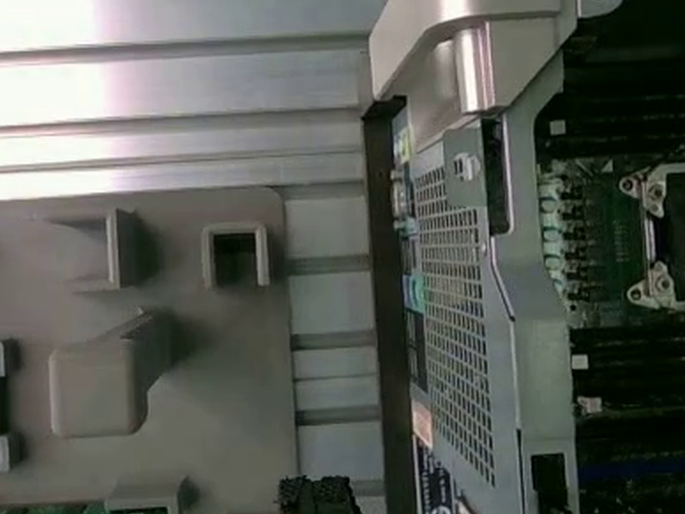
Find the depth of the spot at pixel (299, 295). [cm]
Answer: 37.3 centimeters
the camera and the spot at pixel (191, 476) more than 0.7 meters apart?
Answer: No
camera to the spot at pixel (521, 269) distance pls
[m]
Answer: 0.221 meters
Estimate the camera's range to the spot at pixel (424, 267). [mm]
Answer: 314 millimeters
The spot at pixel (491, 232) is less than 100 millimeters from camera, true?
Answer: No
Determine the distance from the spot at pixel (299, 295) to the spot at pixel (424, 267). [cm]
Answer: 8.5 centimeters
